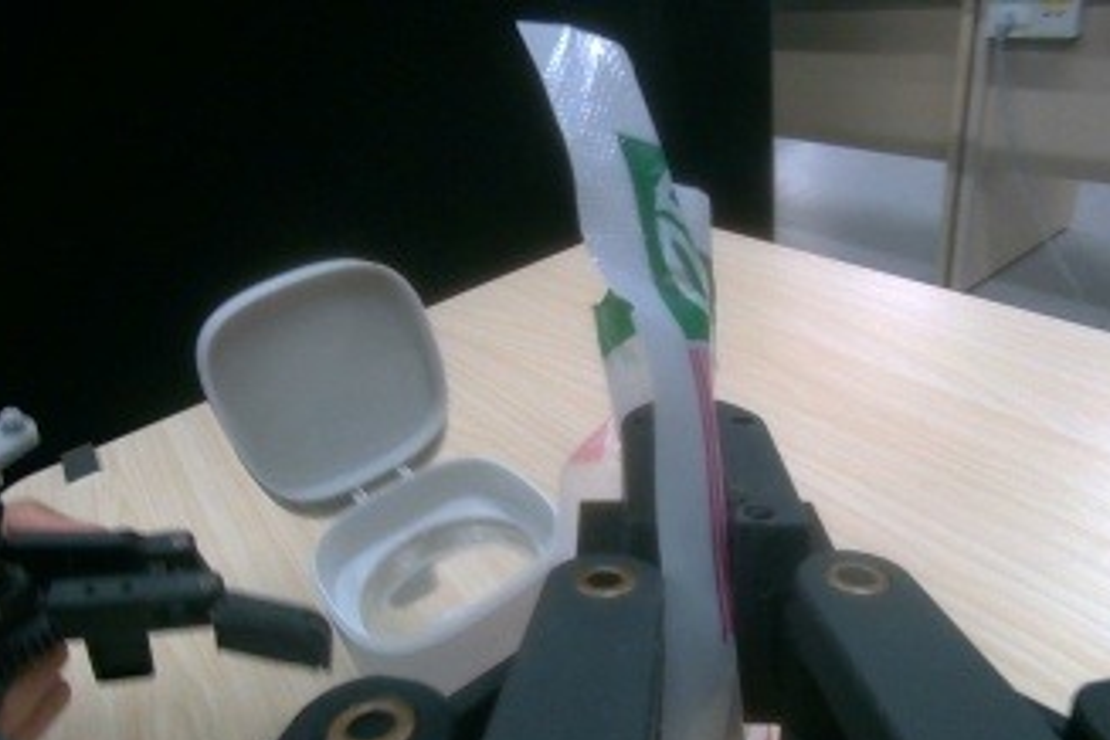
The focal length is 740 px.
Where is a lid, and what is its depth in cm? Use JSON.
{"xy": [320, 364], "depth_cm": 23.8}
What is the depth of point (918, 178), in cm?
240.7
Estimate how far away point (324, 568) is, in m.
0.236
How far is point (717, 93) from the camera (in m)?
1.417
